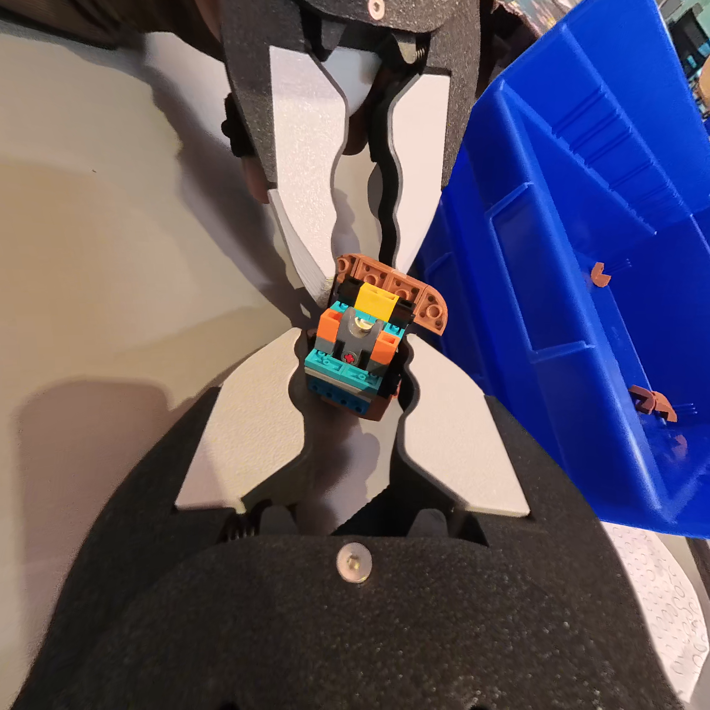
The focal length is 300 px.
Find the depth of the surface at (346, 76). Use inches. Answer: About 4.8 in.
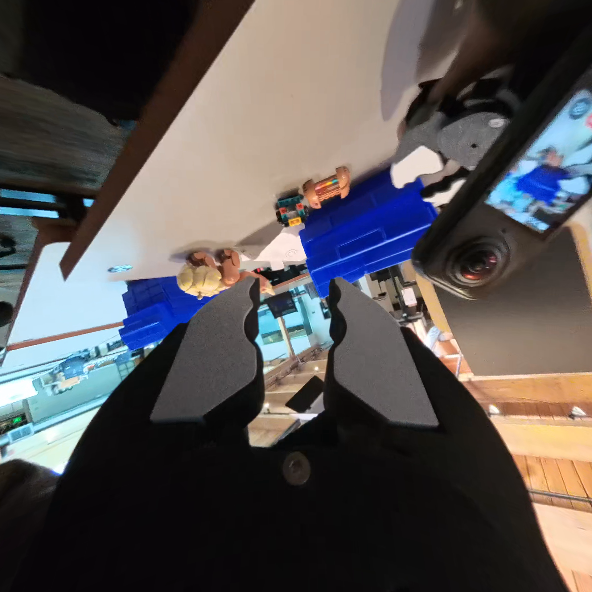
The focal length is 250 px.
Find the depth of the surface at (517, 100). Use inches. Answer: About 4.4 in.
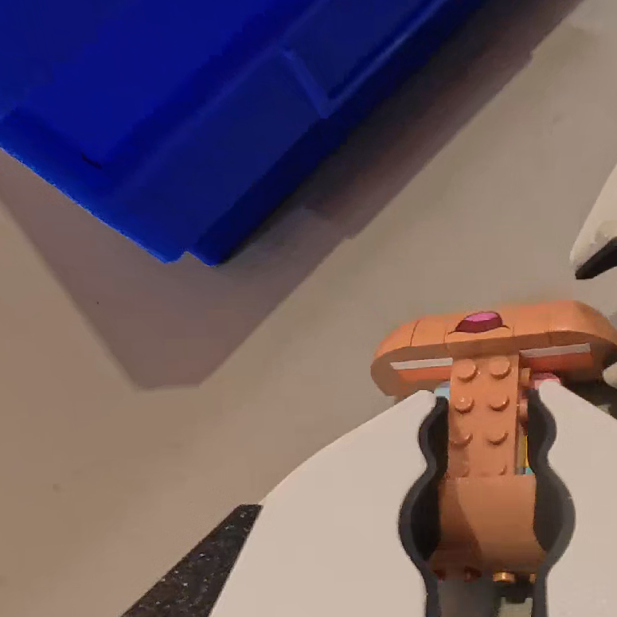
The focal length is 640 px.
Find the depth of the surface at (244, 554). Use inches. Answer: About 3.4 in.
